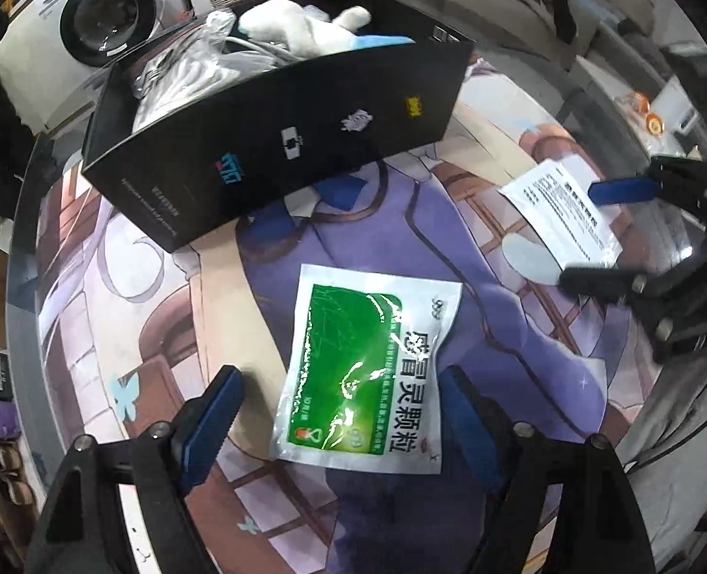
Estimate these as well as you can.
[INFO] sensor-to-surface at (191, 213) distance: 5 in
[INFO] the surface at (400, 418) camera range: 4 in
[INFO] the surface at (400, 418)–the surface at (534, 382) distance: 3 in
